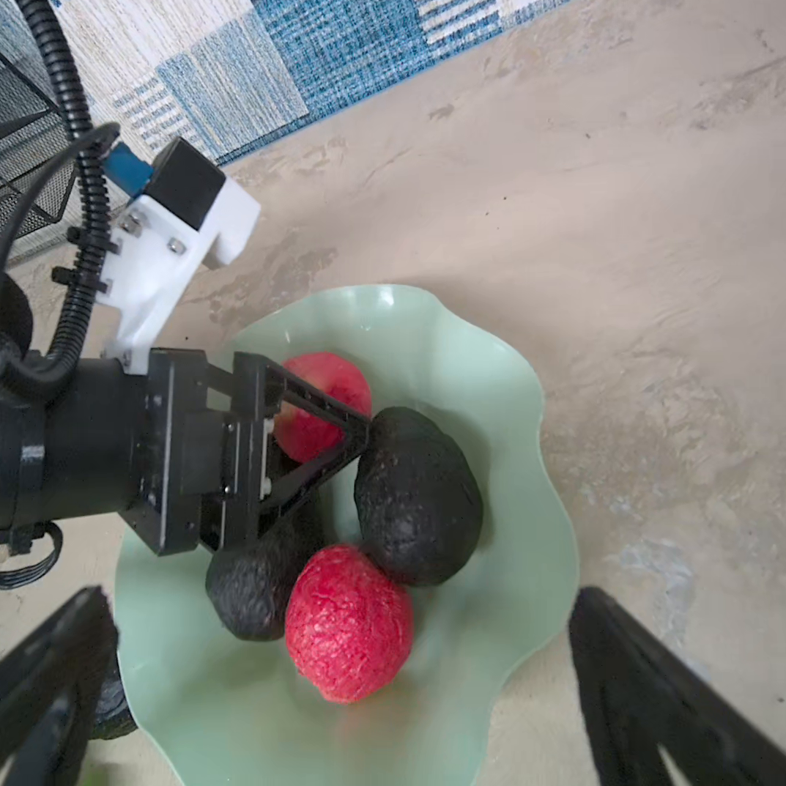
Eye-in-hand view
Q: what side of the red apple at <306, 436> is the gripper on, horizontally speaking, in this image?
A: right
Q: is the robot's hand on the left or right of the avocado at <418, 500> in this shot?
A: left
